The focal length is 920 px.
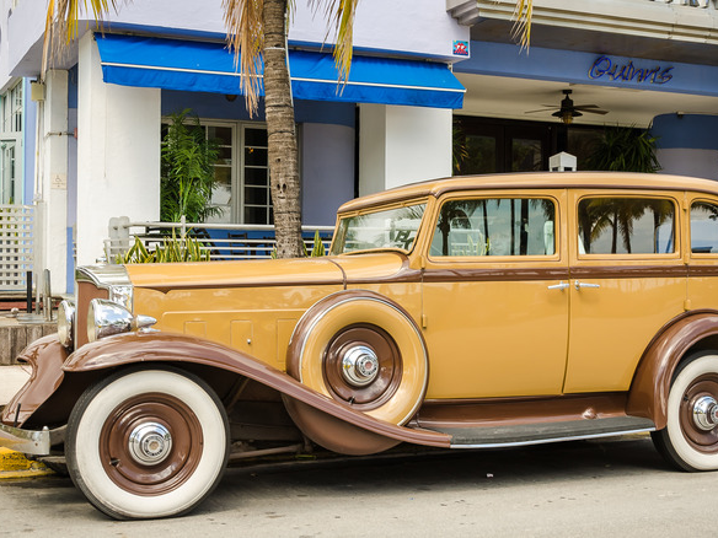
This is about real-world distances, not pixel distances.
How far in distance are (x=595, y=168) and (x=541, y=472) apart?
504 inches

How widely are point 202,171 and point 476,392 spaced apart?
7.83 metres

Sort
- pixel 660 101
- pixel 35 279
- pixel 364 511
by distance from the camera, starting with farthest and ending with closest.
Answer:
1. pixel 660 101
2. pixel 35 279
3. pixel 364 511

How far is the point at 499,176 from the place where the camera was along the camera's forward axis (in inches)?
225

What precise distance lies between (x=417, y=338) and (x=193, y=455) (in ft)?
4.60

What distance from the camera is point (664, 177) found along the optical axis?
6.10 meters

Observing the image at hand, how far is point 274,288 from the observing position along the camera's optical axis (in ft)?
17.3

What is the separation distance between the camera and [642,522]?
462cm

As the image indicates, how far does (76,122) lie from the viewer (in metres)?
13.7

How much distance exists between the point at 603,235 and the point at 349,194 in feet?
30.3

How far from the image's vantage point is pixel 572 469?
6.03m

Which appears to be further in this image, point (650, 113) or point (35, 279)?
point (650, 113)

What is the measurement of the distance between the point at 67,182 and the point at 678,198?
32.6 ft

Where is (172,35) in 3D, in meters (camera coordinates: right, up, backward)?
(-2.28, 2.86, -11.29)

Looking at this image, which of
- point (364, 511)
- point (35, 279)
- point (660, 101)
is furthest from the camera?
point (660, 101)

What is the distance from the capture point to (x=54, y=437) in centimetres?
474

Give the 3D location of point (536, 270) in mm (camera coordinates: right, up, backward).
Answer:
(1082, -11, -5610)

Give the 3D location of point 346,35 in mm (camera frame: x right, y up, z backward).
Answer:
(-124, 2247, -8853)

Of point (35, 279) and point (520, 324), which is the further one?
point (35, 279)

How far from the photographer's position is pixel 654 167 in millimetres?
17572

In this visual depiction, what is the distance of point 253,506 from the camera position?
16.4 ft

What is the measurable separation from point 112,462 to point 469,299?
7.26 feet
